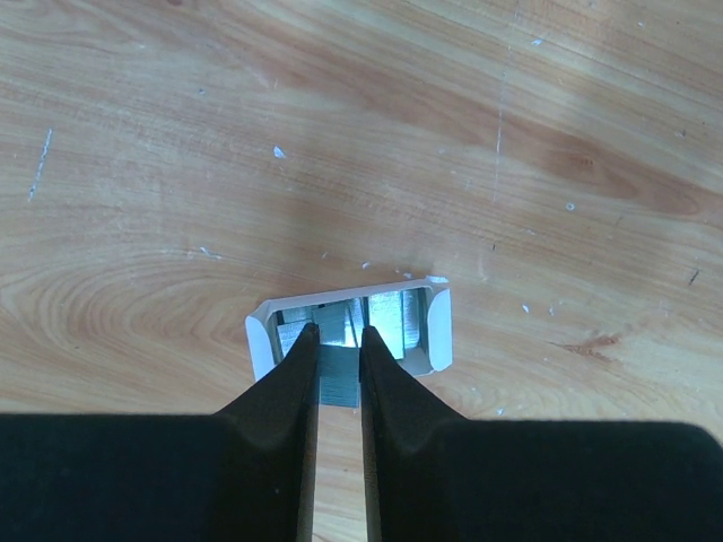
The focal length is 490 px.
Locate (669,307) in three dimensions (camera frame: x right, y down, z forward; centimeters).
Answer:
(12.3, 1.5, 19.8)

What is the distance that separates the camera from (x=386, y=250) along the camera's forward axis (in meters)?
0.169

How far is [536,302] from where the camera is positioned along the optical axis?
0.610ft

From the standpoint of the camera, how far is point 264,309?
0.160 m

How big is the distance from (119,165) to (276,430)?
112 millimetres

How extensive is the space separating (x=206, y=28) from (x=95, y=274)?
3.30 inches

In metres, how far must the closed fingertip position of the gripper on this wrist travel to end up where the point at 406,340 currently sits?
0.031

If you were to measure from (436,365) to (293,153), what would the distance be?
0.280ft

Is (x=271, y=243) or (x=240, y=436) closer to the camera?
(x=240, y=436)

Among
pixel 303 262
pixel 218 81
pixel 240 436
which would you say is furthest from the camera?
pixel 303 262

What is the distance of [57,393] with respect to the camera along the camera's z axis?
165mm

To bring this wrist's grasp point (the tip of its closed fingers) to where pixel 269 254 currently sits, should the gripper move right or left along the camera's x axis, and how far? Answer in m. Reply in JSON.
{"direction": "left", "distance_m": 0.024}

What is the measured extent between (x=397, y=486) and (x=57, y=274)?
0.146m

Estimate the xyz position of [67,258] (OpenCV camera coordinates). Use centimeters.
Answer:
(-9.4, -0.4, 15.1)

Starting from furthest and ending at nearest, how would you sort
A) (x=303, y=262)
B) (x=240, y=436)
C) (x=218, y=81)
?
(x=303, y=262) > (x=218, y=81) > (x=240, y=436)

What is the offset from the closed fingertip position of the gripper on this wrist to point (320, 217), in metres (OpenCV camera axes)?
(-0.007, -0.038, 0.013)

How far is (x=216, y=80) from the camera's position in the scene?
0.143 metres

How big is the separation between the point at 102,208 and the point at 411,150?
0.100 meters

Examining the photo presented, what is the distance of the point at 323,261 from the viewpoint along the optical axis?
16.7 centimetres

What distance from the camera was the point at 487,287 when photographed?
0.593 feet

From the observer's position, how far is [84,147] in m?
0.142

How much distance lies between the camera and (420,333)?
0.168 meters

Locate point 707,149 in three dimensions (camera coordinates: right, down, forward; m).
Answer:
(0.124, -0.044, 0.179)

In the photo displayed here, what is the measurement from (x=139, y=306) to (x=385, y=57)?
0.113 m

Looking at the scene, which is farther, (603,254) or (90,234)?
(603,254)

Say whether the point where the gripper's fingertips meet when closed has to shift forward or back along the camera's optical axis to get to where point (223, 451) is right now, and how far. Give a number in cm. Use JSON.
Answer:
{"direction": "back", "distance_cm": 11.0}

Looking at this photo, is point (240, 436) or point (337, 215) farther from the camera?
point (337, 215)
